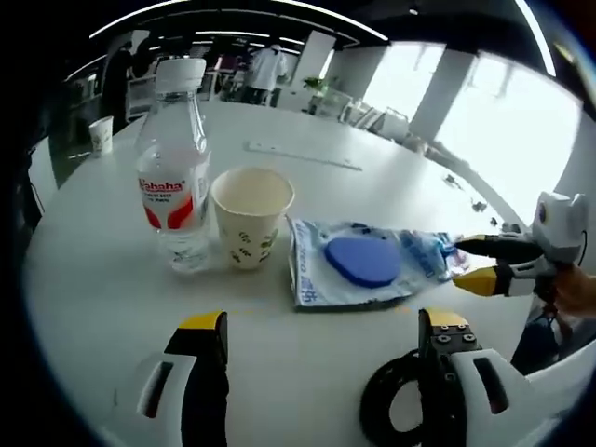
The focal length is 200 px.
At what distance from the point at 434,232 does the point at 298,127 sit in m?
0.556

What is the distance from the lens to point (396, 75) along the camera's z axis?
9.326ft

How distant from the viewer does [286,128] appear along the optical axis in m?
0.580

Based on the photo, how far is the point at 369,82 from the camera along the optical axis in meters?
3.533

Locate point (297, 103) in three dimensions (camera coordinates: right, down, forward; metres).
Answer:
(-0.313, -1.991, 2.657)

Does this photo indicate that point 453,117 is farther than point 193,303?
Yes

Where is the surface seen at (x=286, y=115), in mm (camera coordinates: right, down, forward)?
(-132, -487, 737)

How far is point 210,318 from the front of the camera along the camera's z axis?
3.56 inches

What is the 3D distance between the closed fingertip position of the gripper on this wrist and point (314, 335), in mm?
58

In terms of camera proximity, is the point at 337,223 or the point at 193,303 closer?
the point at 193,303

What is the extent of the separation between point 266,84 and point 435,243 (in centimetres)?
275.1

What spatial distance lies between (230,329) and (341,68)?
6.503m

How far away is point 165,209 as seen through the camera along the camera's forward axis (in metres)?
0.103

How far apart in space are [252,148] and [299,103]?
9.558ft

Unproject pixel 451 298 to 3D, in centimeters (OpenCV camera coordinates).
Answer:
(21.5, 11.0, 25.1)

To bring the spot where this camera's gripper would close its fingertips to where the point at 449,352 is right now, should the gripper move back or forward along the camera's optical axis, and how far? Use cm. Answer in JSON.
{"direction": "back", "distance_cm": 6.5}

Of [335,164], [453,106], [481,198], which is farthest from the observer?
[453,106]

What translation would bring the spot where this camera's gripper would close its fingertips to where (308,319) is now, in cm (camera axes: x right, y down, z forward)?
(-0.6, 3.4, 4.8)

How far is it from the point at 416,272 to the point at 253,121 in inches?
24.62

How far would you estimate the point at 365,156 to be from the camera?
608 mm

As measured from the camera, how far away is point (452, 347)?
6.2 centimetres

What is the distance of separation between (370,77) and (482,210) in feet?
14.204

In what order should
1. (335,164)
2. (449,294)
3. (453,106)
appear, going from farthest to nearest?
1. (453,106)
2. (335,164)
3. (449,294)

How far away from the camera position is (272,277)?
0.194 m

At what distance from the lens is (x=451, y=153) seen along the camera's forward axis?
6.624ft

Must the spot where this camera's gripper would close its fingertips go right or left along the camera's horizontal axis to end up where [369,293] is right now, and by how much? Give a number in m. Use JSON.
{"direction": "right", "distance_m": 0.059}

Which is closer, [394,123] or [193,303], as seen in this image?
[193,303]
